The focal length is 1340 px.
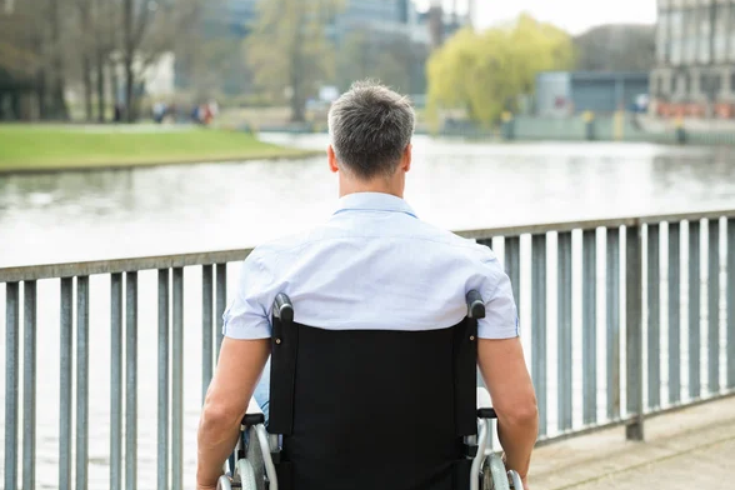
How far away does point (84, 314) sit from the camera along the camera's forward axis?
3.51 metres

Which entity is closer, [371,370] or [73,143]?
[371,370]

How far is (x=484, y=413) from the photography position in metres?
2.57

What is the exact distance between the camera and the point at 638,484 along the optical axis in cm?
440

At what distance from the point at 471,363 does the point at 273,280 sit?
0.39 meters

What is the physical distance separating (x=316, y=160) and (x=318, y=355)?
201ft

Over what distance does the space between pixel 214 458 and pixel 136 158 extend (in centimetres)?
5640

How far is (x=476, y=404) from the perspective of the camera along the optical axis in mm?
2529

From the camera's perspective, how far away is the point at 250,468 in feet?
8.10

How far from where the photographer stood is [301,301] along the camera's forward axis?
240cm

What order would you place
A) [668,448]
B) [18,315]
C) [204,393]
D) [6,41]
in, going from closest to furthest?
[18,315] → [204,393] → [668,448] → [6,41]

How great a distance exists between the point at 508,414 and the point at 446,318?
0.78ft

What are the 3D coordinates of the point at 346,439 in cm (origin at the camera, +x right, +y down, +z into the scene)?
(-4, 35, 239)

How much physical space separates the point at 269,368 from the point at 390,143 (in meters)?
0.50

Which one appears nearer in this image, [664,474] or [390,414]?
[390,414]

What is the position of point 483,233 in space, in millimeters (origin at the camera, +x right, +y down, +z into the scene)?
(379, -39, 4402)

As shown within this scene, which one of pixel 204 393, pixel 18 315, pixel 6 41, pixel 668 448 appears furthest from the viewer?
pixel 6 41

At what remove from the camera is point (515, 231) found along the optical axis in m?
4.47

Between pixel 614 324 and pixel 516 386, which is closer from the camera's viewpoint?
pixel 516 386

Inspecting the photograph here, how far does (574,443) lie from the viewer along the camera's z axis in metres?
5.28

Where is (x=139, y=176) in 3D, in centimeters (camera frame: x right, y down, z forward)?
(-798, -238, 4701)

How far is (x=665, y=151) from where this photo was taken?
246 feet

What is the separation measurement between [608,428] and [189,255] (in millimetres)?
2018
